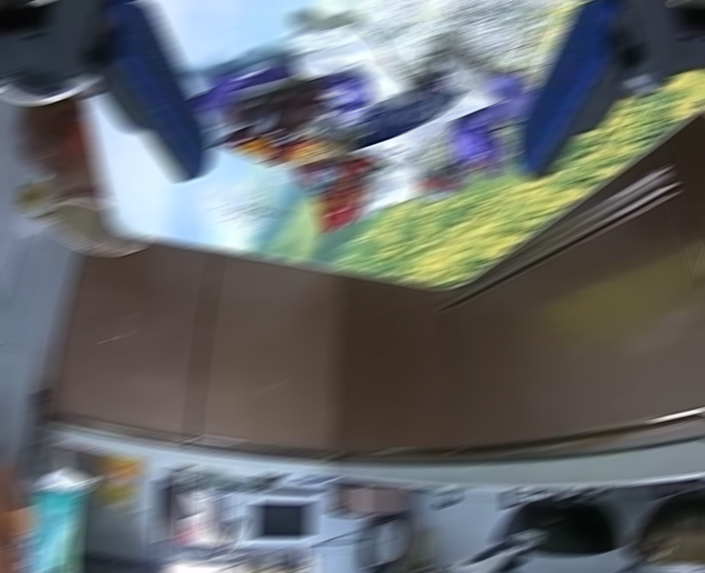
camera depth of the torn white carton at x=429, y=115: 33.7 cm
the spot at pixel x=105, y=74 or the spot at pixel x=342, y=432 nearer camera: the spot at pixel x=105, y=74
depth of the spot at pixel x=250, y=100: 34.5 cm
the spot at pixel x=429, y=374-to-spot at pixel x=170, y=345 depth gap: 27.4 cm
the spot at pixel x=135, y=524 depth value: 140.8 cm
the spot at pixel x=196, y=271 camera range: 134.4 cm
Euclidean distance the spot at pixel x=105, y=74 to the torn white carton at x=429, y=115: 30.5 cm
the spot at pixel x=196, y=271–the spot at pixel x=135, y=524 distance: 105.9 cm
